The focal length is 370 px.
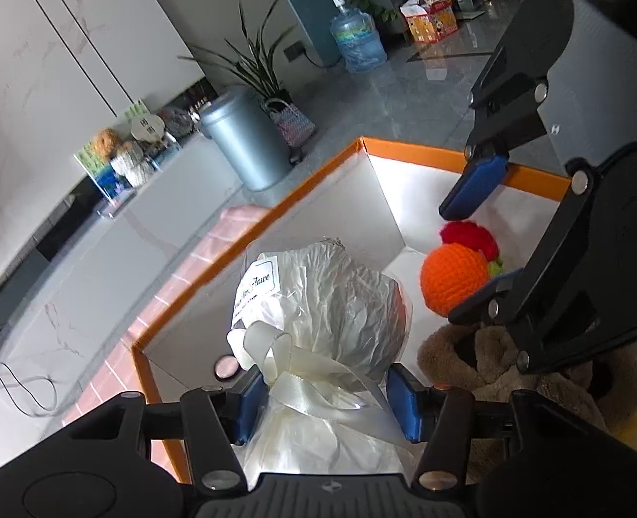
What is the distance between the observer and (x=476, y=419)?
0.082 m

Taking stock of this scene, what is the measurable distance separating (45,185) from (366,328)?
5.366 feet

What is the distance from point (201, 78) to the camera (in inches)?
64.17

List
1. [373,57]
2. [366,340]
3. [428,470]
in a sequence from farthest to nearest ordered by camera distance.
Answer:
[373,57] > [366,340] > [428,470]

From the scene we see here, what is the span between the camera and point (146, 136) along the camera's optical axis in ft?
4.653

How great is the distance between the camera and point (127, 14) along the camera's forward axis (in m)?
1.272

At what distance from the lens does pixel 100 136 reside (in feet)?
4.236

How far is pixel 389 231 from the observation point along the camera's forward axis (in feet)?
0.962

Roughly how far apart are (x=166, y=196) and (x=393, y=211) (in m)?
1.320

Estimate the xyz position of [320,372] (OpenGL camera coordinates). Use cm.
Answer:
(0.1, -3.6, -11.5)

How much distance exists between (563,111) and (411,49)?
8.166 feet

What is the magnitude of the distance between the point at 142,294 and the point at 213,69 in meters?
1.158

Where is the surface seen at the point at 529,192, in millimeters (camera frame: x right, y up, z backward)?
(109, 36, -168)

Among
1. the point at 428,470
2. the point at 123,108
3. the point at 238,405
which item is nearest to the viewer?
the point at 428,470

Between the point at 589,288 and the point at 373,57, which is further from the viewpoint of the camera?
the point at 373,57

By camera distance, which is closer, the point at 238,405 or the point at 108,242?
the point at 238,405

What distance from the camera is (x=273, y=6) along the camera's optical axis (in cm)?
172.2

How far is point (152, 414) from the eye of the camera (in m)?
0.082

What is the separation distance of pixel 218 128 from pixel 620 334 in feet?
4.744

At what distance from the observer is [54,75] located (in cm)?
113.0

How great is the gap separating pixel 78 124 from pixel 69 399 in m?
1.140

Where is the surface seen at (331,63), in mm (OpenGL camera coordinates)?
(74, 1289, -2186)

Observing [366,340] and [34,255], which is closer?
[366,340]
